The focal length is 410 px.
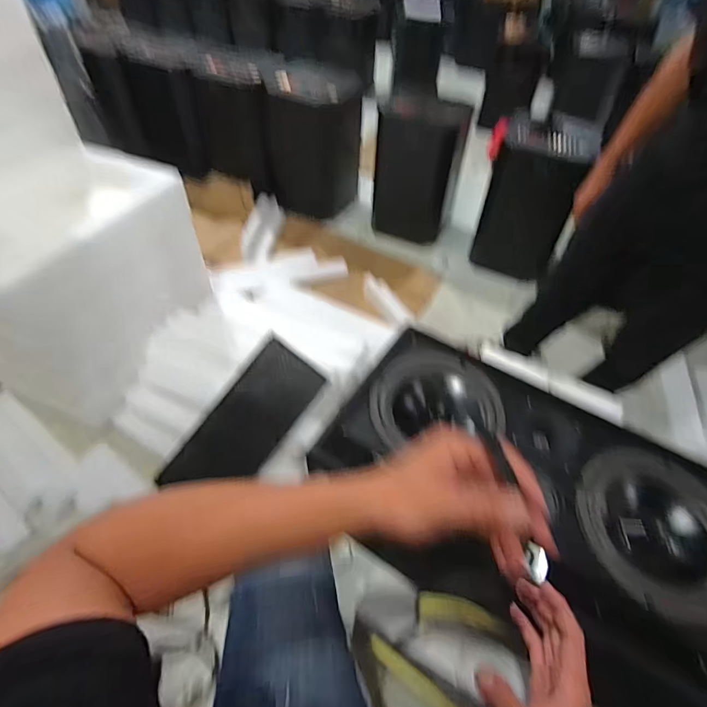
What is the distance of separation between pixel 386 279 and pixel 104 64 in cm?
169.5

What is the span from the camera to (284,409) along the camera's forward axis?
1173 millimetres

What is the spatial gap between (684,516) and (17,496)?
1.515m

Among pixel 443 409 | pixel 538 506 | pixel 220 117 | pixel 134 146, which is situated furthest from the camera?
pixel 134 146

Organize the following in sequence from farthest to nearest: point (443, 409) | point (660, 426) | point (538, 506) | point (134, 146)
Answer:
point (134, 146) > point (660, 426) > point (443, 409) > point (538, 506)

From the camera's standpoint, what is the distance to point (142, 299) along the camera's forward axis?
1279 mm

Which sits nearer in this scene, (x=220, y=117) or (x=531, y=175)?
(x=531, y=175)

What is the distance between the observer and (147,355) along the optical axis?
1353 mm

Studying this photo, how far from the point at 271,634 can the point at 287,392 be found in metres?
0.648

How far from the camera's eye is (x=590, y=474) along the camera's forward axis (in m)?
0.560

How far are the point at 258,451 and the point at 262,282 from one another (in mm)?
789

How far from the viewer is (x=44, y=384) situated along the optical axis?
1.256 m

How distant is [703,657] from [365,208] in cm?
200.5

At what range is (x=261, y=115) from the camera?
1809 millimetres

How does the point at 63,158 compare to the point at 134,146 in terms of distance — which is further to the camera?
the point at 134,146

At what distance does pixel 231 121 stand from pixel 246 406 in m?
1.458

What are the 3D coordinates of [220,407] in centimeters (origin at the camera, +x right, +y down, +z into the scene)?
(-38.3, 14.9, 122.3)

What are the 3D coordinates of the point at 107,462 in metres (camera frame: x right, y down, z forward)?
(-0.703, 0.304, 1.234)

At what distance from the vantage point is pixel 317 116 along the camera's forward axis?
1761mm

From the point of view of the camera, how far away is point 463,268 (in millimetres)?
1960

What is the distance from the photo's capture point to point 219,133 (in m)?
1.961

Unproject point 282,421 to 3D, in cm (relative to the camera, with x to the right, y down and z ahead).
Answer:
(-19.4, 18.1, 116.9)

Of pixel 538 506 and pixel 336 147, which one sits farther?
pixel 336 147
